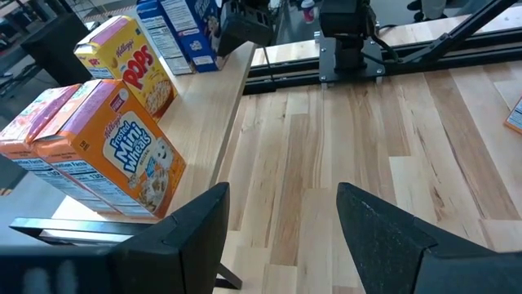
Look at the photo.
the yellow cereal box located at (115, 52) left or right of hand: Left.
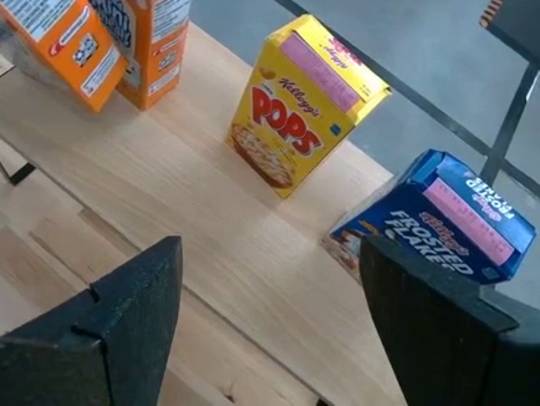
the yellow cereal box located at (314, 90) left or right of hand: Right.
